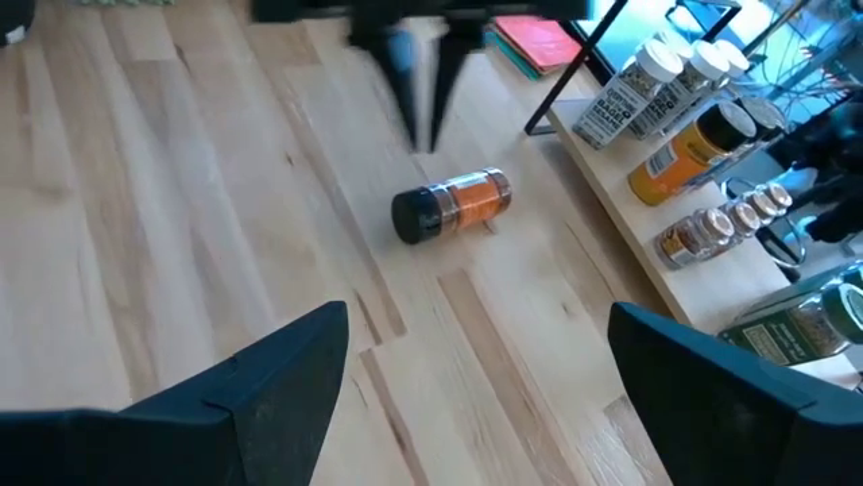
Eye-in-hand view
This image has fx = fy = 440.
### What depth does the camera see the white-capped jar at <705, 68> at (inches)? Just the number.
17.3

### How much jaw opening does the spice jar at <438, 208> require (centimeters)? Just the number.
4.1

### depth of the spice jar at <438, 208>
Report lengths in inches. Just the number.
13.7

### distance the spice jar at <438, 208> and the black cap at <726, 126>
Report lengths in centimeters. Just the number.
26.8

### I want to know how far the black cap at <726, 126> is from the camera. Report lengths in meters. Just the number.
0.383

